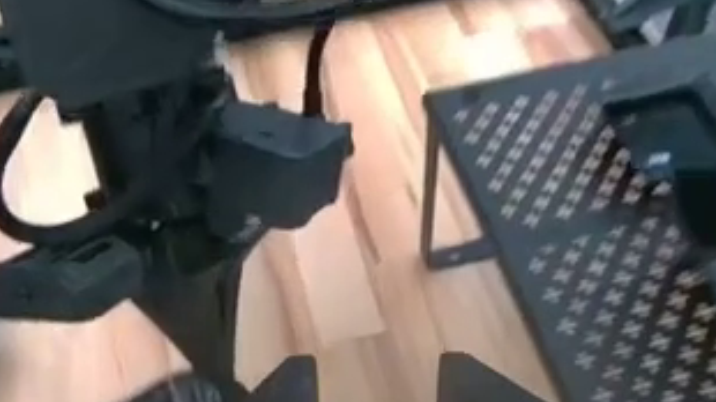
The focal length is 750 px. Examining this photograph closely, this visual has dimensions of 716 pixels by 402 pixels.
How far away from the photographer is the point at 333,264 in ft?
1.622

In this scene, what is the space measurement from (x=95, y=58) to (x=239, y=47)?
421mm

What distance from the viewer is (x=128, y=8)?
0.757ft

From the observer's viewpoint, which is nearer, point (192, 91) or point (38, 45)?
point (38, 45)

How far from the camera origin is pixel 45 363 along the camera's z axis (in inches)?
17.68

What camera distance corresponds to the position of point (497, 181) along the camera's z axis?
359 millimetres

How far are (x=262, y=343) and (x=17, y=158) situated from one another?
10.36 inches

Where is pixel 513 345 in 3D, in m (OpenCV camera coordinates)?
(0.093, 0.088, 0.453)

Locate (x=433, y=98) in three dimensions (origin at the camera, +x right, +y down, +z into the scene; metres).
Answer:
(0.038, -0.053, 0.398)

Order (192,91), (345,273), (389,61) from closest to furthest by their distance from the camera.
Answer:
(192,91) → (345,273) → (389,61)

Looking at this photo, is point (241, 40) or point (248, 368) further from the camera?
point (241, 40)

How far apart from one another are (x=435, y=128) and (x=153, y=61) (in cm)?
18.7

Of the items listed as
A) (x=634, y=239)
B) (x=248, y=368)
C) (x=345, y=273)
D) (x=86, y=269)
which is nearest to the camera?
(x=86, y=269)

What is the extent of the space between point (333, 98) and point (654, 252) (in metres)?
0.326

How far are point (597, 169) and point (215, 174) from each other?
0.591 feet

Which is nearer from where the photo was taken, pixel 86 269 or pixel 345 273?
pixel 86 269

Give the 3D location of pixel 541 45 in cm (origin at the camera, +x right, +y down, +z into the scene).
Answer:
(14.9, -12.6, 63.4)

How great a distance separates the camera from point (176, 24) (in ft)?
0.781

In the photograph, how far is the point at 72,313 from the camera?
25.5cm

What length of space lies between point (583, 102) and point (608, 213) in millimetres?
72

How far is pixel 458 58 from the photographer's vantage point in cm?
62.7

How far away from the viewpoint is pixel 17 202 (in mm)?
539

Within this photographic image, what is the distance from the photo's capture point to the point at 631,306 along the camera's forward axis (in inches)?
12.30
